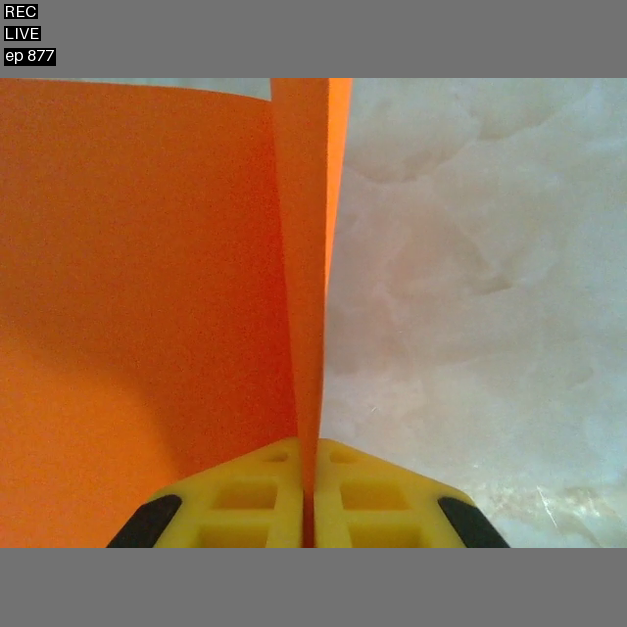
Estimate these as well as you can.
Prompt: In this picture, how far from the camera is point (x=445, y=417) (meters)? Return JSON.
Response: {"estimate_m": 0.129}

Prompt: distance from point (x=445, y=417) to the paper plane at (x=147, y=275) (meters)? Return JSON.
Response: {"estimate_m": 0.120}

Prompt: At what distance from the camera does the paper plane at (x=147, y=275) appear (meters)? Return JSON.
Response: {"estimate_m": 0.148}

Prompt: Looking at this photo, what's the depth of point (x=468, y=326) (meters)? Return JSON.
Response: {"estimate_m": 0.122}

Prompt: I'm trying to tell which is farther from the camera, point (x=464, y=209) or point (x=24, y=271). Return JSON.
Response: {"estimate": "point (x=24, y=271)"}

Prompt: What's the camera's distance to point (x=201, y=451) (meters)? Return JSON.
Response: {"estimate_m": 0.151}

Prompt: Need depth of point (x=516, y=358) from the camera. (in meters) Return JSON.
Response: {"estimate_m": 0.118}

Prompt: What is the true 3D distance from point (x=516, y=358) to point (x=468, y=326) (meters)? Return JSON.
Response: {"estimate_m": 0.017}

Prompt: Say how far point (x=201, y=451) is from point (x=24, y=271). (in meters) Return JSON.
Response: {"estimate_m": 0.103}

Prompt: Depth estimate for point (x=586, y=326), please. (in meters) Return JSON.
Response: {"estimate_m": 0.109}

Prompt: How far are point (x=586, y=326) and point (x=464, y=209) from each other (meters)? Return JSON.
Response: {"estimate_m": 0.048}

